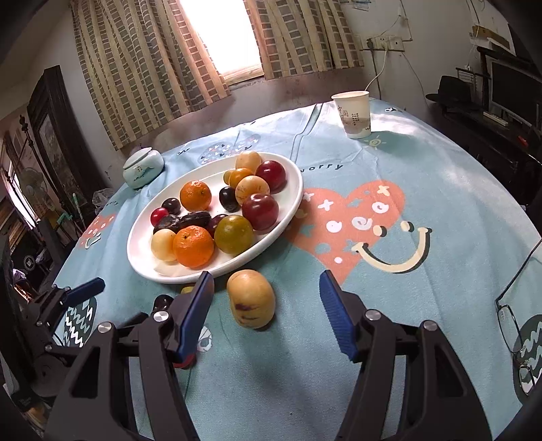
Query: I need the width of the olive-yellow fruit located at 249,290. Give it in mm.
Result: Approx. 33 mm
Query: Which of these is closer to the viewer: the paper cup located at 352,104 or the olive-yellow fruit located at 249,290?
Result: The olive-yellow fruit
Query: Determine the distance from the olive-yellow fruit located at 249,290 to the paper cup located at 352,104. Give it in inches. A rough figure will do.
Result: Approx. 13 in
